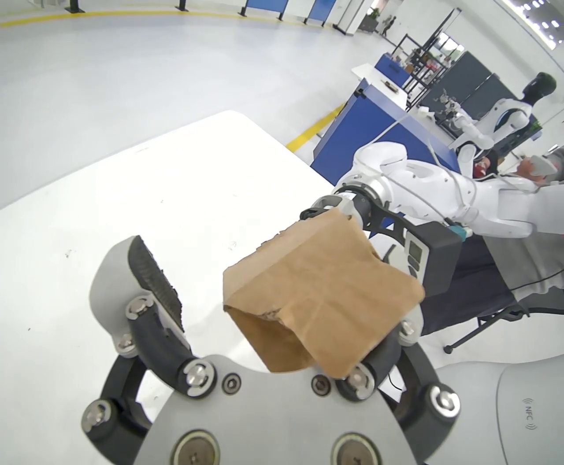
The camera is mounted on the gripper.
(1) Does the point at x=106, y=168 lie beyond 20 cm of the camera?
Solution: Yes.
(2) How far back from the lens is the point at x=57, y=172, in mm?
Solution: ~987 mm.
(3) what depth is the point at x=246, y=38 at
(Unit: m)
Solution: ~2.752 m.
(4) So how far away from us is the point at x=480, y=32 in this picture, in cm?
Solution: ~416.5 cm.
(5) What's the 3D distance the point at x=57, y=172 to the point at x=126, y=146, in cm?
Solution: ~38.1 cm.
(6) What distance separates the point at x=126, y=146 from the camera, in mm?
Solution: ~1225 mm.
